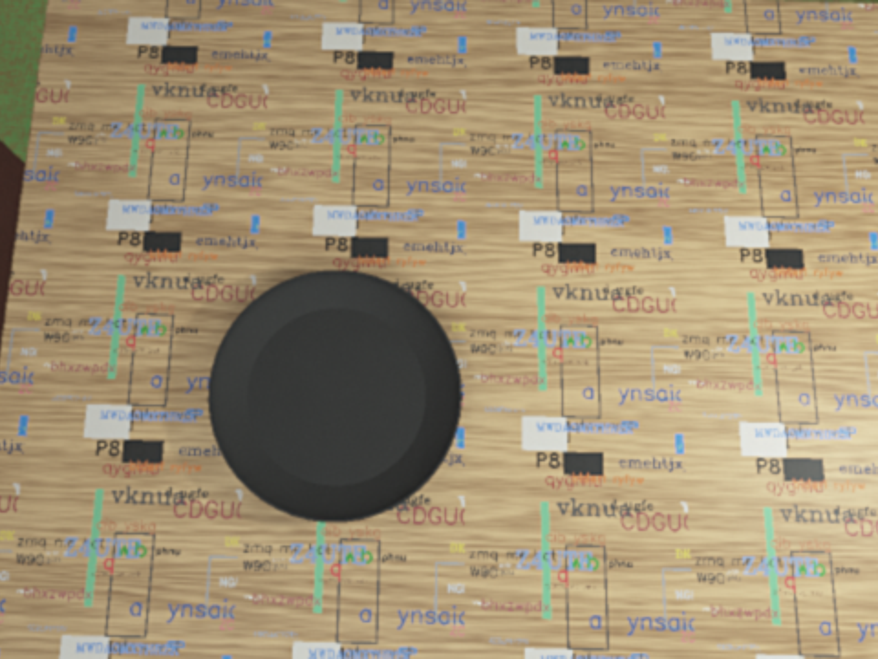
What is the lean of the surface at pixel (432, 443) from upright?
about 57°
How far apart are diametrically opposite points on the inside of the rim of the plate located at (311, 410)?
about 0.200 metres
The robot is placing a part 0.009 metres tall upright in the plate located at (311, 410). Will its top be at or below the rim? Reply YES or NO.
YES
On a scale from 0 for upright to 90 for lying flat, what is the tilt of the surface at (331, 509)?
about 53°
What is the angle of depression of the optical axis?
about 77°
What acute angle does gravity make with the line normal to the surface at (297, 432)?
about 0°
